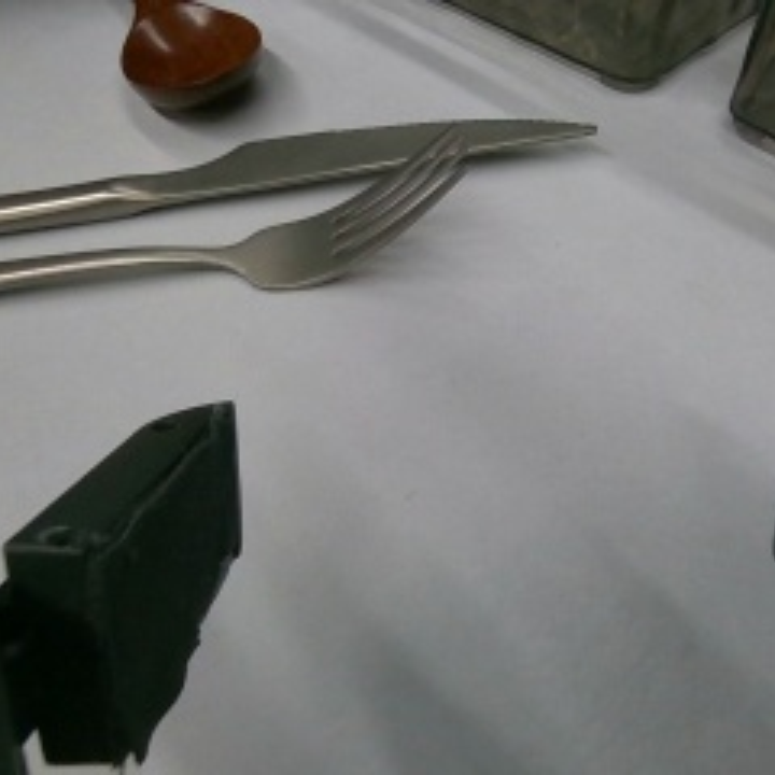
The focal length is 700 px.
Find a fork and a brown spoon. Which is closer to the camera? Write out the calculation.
Fork: at (298, 253), depth ≈ 16.8 cm
Brown spoon: at (188, 56), depth ≈ 20.4 cm
Depths: 16.8 < 20.4
Answer: fork
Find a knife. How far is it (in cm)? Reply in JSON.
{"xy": [298, 159], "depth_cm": 18.6}
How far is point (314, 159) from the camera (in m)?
0.19
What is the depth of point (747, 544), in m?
0.12
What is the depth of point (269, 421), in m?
0.14
